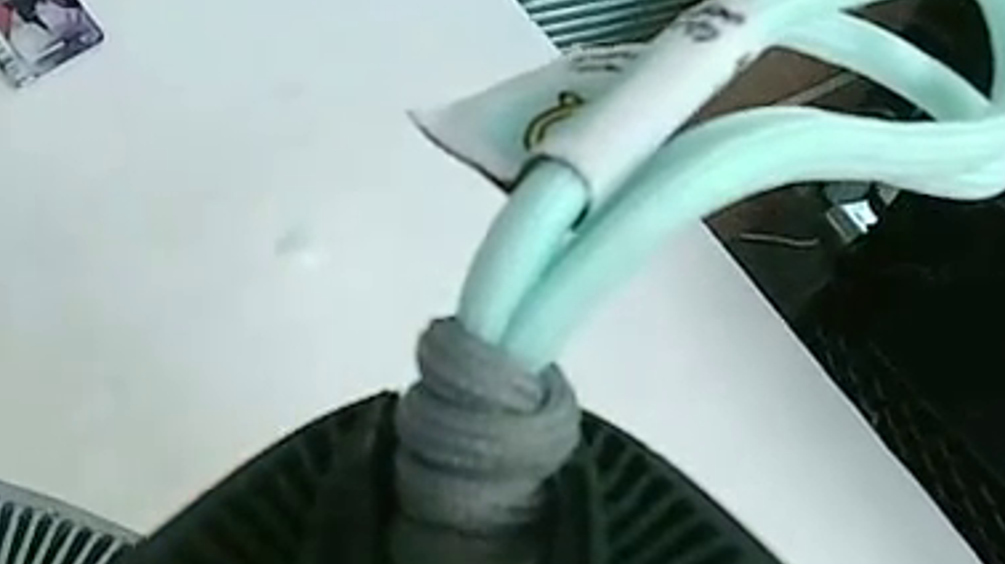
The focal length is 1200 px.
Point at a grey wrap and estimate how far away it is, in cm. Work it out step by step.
Location: (490, 426)
Endpoints: (398, 505), (540, 540)
Apparent size = √((540 − 398)² + (540 − 505)²) = 146 px
Actual size ≈ 1.6 cm
Distance from the camera = focal length × actual size ÷ apparent size = 1200 × 1.6 ÷ 146 = 13.2 cm
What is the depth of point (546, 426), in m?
0.124
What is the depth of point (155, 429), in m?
0.427
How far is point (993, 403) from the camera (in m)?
0.688
